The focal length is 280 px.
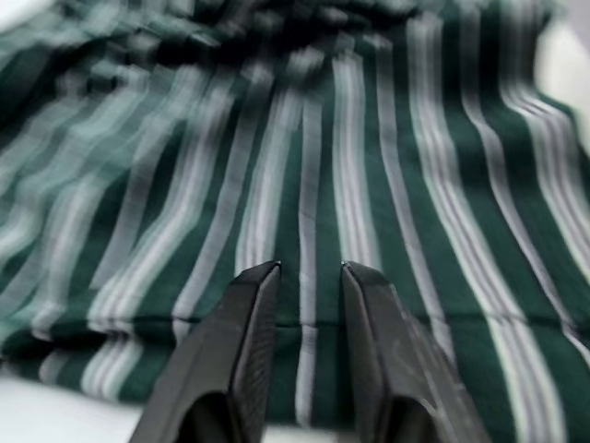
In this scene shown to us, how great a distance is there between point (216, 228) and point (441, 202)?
0.310 ft

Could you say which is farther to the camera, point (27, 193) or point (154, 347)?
point (27, 193)

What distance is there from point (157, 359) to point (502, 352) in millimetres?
111

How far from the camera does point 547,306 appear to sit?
0.086 m

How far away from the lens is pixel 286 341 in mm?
92

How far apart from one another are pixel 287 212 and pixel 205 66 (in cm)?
11.7

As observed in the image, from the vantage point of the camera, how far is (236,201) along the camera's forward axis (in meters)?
0.128

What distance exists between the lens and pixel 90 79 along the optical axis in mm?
183

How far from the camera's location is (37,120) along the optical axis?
176 millimetres

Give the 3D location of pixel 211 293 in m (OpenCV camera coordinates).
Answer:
(-0.034, 0.020, 0.105)

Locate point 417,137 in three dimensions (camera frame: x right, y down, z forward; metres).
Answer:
(0.052, -0.046, 0.125)

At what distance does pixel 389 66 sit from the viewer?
0.141 metres

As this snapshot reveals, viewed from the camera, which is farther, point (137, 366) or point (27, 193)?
point (27, 193)

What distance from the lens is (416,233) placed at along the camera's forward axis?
10.7 centimetres

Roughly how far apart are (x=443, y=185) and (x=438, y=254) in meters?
0.032

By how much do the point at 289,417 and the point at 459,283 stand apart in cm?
6.9

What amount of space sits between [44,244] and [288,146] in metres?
0.119

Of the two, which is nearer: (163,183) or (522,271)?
(522,271)

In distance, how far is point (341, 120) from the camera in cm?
13.5

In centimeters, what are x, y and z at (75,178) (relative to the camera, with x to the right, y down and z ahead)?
(-11.4, -3.1, 14.1)

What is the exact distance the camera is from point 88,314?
0.348 ft
